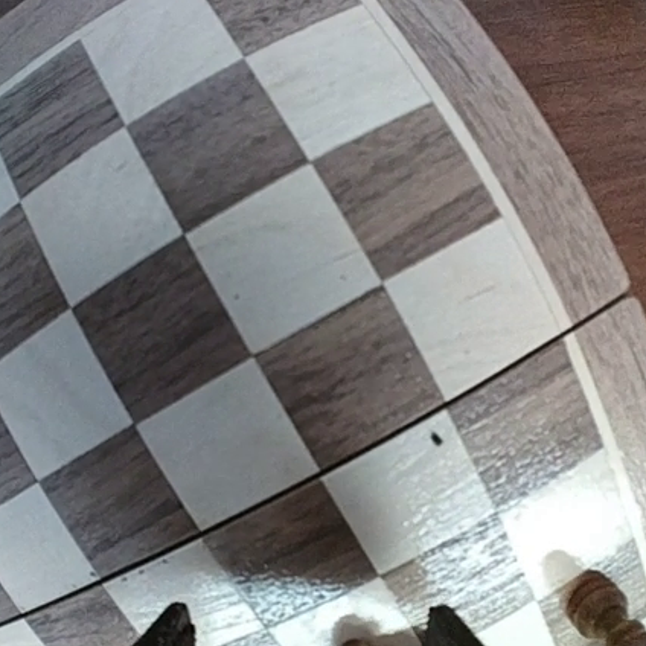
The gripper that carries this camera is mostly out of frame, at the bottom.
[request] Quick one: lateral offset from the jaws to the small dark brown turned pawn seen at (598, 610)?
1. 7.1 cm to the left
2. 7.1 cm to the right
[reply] 2.
